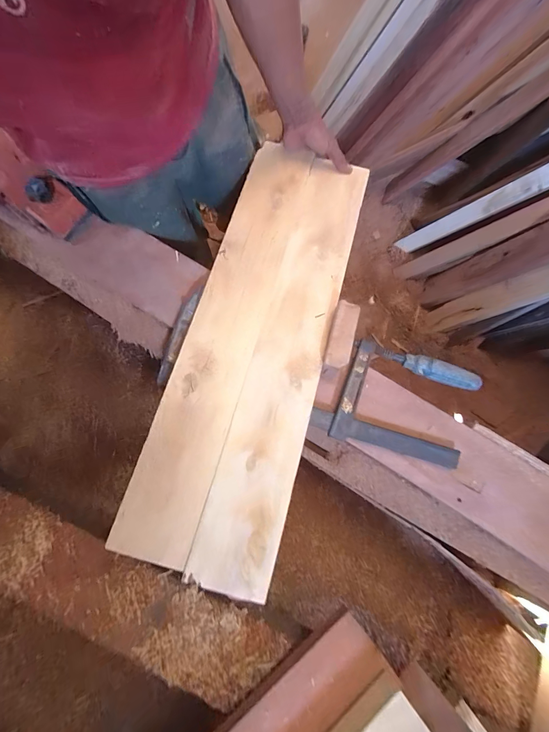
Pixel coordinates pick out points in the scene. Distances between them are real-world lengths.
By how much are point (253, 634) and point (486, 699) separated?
0.541m

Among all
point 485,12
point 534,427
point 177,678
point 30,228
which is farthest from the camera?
point 534,427

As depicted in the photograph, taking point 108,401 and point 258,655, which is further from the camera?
point 108,401

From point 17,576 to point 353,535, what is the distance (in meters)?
0.656

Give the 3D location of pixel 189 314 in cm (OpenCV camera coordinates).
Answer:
(-13.9, -8.4, 51.9)

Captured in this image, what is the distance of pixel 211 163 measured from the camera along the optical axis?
600mm

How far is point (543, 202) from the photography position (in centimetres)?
92.8

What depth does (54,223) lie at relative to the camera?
56.5cm

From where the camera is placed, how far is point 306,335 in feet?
1.666

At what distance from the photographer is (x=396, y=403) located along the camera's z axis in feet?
1.730

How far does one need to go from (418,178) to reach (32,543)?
169.5cm

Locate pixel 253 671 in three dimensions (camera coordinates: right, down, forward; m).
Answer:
(-0.030, 0.429, 0.445)

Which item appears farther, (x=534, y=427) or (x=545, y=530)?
(x=534, y=427)

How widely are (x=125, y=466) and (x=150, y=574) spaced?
29.6cm

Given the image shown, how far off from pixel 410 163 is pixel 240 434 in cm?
149.5

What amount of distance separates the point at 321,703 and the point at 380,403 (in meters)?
0.400

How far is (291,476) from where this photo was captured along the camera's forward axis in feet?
1.455

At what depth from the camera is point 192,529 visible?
42.0 centimetres

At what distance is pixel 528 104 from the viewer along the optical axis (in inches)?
40.52

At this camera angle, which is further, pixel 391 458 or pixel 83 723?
pixel 83 723

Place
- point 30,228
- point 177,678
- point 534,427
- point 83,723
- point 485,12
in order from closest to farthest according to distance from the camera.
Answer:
point 177,678 → point 30,228 → point 83,723 → point 485,12 → point 534,427

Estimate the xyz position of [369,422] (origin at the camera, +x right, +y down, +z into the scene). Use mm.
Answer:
(153, 92, 512)

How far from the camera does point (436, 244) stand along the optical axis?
121.2 cm
